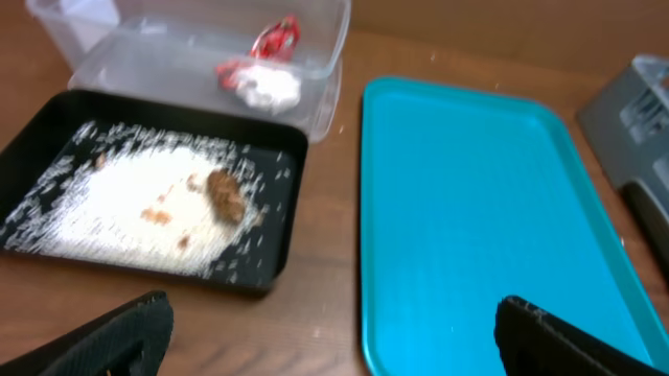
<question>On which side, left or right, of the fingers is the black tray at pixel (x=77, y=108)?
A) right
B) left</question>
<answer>B</answer>
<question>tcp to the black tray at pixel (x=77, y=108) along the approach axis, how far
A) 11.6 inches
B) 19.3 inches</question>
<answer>A</answer>
